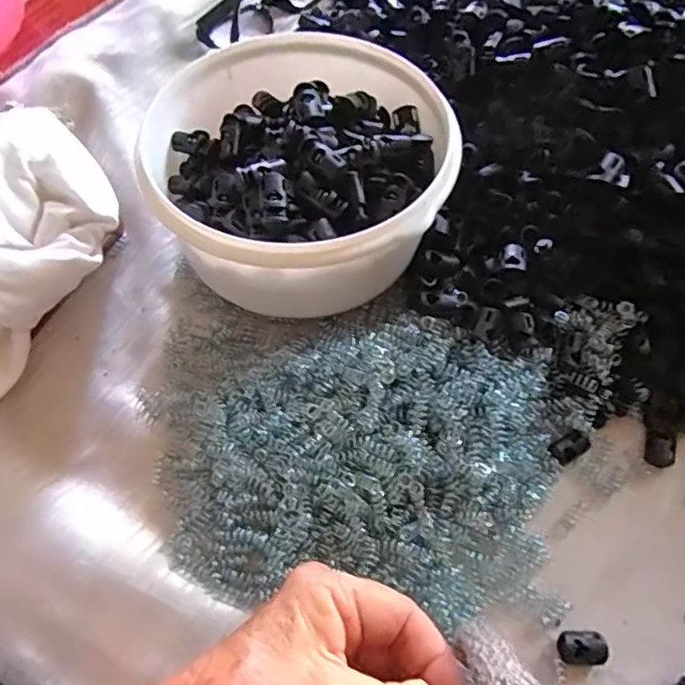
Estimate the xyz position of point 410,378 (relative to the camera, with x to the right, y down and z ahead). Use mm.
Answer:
(34, 18, 296)

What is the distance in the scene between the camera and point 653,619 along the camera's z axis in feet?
0.95

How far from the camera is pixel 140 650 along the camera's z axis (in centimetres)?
26.3

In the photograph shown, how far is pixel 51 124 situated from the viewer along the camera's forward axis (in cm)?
34.7

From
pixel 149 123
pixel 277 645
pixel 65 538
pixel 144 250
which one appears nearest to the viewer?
pixel 277 645

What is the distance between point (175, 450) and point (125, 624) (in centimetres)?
8.1

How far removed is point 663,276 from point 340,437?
190 mm

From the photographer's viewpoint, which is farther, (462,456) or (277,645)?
(462,456)

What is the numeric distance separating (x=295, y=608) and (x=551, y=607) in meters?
0.14

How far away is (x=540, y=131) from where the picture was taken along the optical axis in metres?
0.33

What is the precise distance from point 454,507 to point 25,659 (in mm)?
209

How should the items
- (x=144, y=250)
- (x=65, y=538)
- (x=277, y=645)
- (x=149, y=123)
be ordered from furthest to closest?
(x=144, y=250) → (x=149, y=123) → (x=65, y=538) → (x=277, y=645)

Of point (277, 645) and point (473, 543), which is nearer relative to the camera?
point (277, 645)

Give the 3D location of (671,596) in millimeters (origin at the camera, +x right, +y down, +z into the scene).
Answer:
(160, 124, 295)

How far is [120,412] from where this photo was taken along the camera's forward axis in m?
0.31

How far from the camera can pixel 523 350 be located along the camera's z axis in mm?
302

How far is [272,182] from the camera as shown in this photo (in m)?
0.28

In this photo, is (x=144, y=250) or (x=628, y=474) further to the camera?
(x=144, y=250)

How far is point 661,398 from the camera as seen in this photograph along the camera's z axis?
12.78 inches

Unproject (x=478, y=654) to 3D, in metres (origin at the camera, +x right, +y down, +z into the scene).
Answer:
(0.049, 0.112, 0.215)

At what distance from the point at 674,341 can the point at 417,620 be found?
0.668 ft

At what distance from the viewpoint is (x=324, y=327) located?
33.1 cm

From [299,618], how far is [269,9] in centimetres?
42.6
